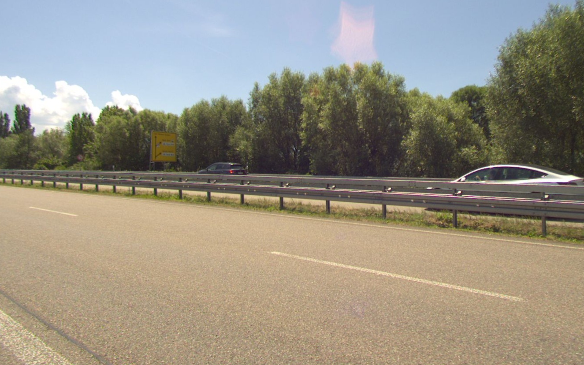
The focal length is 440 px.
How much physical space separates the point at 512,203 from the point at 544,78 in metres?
18.5

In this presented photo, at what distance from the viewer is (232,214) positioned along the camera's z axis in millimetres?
13188

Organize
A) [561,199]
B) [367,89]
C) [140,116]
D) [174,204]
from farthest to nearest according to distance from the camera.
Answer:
1. [140,116]
2. [367,89]
3. [174,204]
4. [561,199]

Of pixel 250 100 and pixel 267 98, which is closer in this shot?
pixel 267 98

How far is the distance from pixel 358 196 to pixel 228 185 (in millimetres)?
5729

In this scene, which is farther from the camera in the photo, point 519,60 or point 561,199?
point 519,60

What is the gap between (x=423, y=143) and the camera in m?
28.9

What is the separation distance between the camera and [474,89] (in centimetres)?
4200

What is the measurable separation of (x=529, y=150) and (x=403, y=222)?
24.0m

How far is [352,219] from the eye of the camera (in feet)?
37.8

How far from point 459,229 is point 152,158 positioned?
182 feet

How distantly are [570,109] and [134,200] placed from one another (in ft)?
76.6

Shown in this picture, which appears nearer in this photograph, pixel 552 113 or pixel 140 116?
pixel 552 113

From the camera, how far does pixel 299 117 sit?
39362mm

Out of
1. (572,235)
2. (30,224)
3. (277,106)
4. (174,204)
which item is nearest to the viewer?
(572,235)

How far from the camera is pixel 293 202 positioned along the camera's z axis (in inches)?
603

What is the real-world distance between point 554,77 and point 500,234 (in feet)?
63.1

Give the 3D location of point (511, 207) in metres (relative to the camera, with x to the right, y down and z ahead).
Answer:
(4.68, 0.53, 9.09)

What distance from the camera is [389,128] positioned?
3106cm

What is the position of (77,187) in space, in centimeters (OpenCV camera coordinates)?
(-1313, 26, 2813)

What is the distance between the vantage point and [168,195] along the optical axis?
821 inches

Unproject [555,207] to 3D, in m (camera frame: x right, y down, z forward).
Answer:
(5.35, 0.50, 8.61)

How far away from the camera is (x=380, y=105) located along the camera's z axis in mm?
30315
